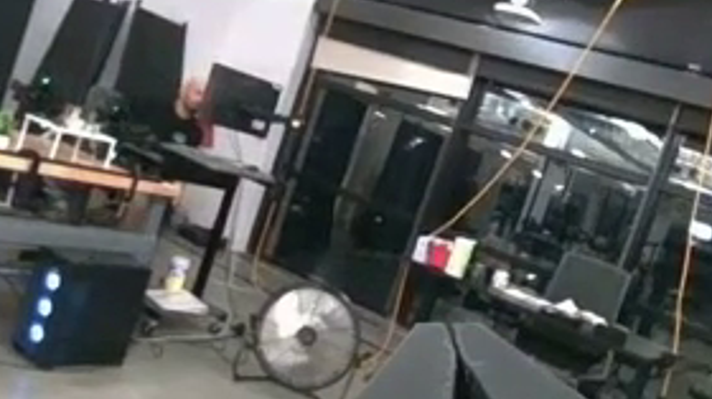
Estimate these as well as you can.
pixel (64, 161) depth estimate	3.55 metres
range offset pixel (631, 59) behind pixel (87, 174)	1.35 metres
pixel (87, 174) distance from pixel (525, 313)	2.55 metres
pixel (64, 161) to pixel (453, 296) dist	2.55 metres
